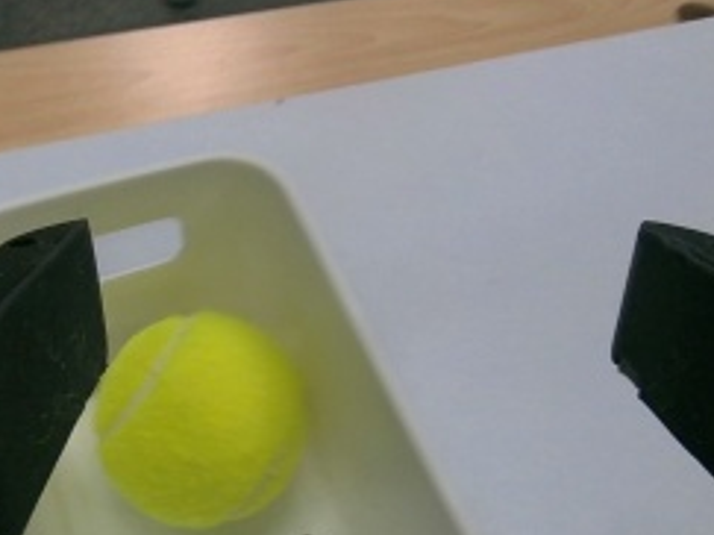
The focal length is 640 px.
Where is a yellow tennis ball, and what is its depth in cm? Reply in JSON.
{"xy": [201, 415], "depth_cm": 18.1}
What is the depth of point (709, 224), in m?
0.34
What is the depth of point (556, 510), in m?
0.24
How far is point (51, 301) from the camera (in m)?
0.09
